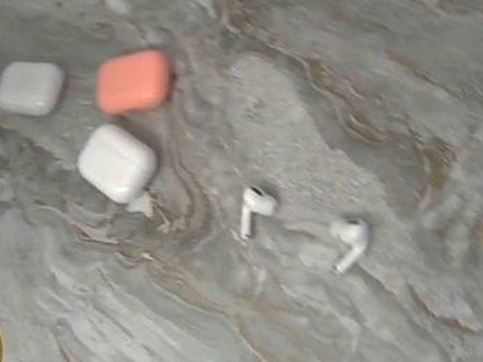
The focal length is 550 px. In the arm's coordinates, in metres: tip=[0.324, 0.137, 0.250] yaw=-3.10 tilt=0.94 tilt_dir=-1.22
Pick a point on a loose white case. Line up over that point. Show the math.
Loose white case: pixel (31, 88)
Going straight down, the gripper lands at: (423, 348)
Gap right in the picture ≈ -0.275 m
Gap up in the picture ≈ 0.201 m
Picture right, in the arm's axes = (cos(yaw), sin(yaw)) = (cos(-3.10), sin(-3.10)) = (-0.999, -0.042)
Picture up, in the arm's axes = (-sin(yaw), cos(yaw)) = (0.042, -0.999)
Move = gap right × picture right + gap up × picture up = -0.275 × (-0.999, -0.042) + 0.201 × (0.042, -0.999) = (0.283, -0.189) m
Goal = tip + move = (0.324, 0.137) + (0.283, -0.189) = (0.607, -0.052) m
Length of the move = √(0.283² + (-0.189)²) = 0.340 m
Lined up already (within 0.02 m)? 0.340 ≥ 0.02, so no
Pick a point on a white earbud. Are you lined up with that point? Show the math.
White earbud: pixel (254, 206)
Going straight down, the gripper lands at: (423, 348)
Gap right in the picture ≈ -0.089 m
Gap up in the picture ≈ 0.085 m
Picture right, in the arm's axes = (cos(yaw), sin(yaw)) = (cos(-3.10), sin(-3.10)) = (-0.999, -0.042)
Picture up, in the arm's axes = (-sin(yaw), cos(yaw)) = (0.042, -0.999)
Move = gap right × picture right + gap up × picture up = -0.089 × (-0.999, -0.042) + 0.085 × (0.042, -0.999) = (0.092, -0.081) m
Goal = tip + move = (0.324, 0.137) + (0.092, -0.081) = (0.416, 0.056) m
Length of the move = √(0.092² + (-0.081)²) = 0.123 m
Lined up (within 0.02 m)? 0.123 ≥ 0.02, so no
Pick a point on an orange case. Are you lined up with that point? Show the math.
Orange case: pixel (134, 80)
Going straight down, the gripper lands at: (423, 348)
Gap right in the picture ≈ -0.175 m
Gap up in the picture ≈ 0.185 m
Picture right, in the arm's axes = (cos(yaw), sin(yaw)) = (cos(-3.10), sin(-3.10)) = (-0.999, -0.042)
Picture up, in the arm's axes = (-sin(yaw), cos(yaw)) = (0.042, -0.999)
Move = gap right × picture right + gap up × picture up = -0.175 × (-0.999, -0.042) + 0.185 × (0.042, -0.999) = (0.183, -0.177) m
Goal = tip + move = (0.324, 0.137) + (0.183, -0.177) = (0.507, -0.040) m
Length of the move = √(0.183² + (-0.177)²) = 0.255 m
Lined up (within 0.02 m)? 0.255 ≥ 0.02, so no
